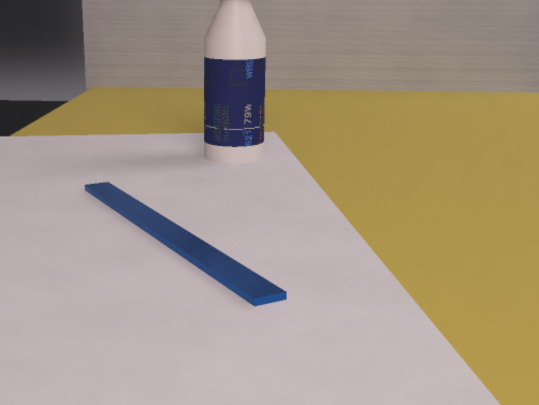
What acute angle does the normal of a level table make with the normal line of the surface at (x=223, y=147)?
89°
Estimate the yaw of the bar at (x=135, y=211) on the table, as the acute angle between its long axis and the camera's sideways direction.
58°
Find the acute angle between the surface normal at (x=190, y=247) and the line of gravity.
1°
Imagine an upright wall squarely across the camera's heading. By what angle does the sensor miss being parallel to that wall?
16°
